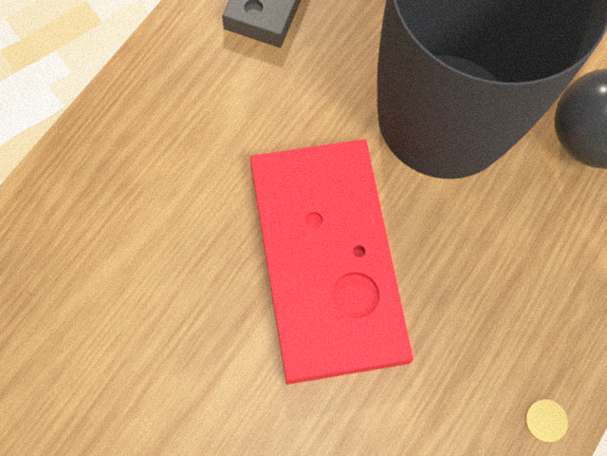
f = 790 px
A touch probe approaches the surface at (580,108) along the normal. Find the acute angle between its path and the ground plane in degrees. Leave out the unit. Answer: 39
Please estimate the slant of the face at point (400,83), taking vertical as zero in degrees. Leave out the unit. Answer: 2
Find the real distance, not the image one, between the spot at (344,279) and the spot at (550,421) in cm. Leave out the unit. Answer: 13.3
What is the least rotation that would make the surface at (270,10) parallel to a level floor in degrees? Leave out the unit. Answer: 0
